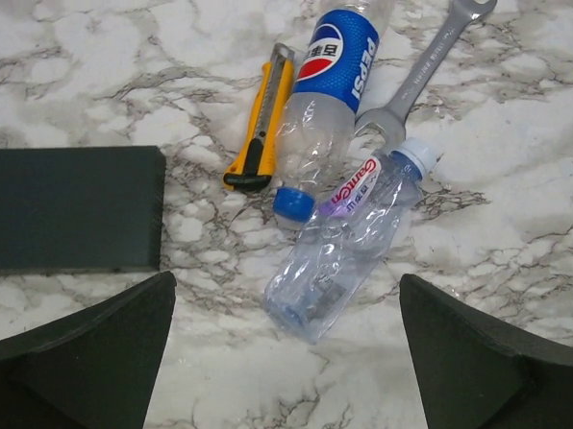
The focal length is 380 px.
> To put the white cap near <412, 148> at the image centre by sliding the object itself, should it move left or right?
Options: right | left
left
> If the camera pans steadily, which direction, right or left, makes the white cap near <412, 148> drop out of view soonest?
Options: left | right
left
